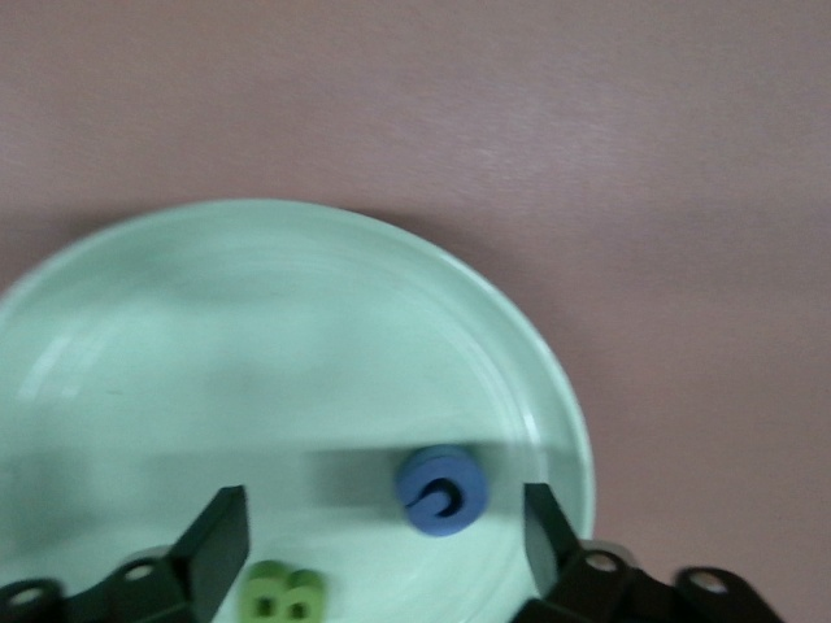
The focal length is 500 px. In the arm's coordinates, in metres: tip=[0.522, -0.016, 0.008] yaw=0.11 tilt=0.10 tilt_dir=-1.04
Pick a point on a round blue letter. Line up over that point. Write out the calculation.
Round blue letter: at (440, 489)
Going straight down, the gripper lands at: (385, 480)
Offset right in the image ≈ 0.018 m
Offset up in the image ≈ -0.001 m
Image right, in the arm's axes = (cos(yaw), sin(yaw)) = (cos(0.11), sin(0.11)) = (0.994, 0.110)
Image up, in the arm's axes = (-sin(yaw), cos(yaw)) = (-0.110, 0.994)
Move = offset right × image right + offset up × image up = 0.018 × (0.994, 0.110) + (-0.001) × (-0.110, 0.994) = (0.018, 0.001) m
New position = tip + move = (0.522, -0.016) + (0.018, 0.001) = (0.540, -0.015) m
Distance to move = √(0.018² + 0.001²) = 0.018 m
Lined up before moving (within 0.02 m)? 0.018 < 0.02, so yes
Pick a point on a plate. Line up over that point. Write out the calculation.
Plate: at (195, 338)
Going straight down, the gripper lands at: (385, 480)
Offset right in the image ≈ -0.060 m
Offset up in the image ≈ 0.053 m
Image right, in the arm's axes = (cos(yaw), sin(yaw)) = (cos(0.11), sin(0.11)) = (0.994, 0.110)
Image up, in the arm's axes = (-sin(yaw), cos(yaw)) = (-0.110, 0.994)
Move = offset right × image right + offset up × image up = -0.060 × (0.994, 0.110) + 0.053 × (-0.110, 0.994) = (-0.065, 0.046) m
New position = tip + move = (0.522, -0.016) + (-0.065, 0.046) = (0.457, 0.030) m
Distance to move = √((-0.065)² + 0.046²) = 0.080 m
Lined up before moving (within 0.02 m)? 0.080 ≥ 0.02, so no
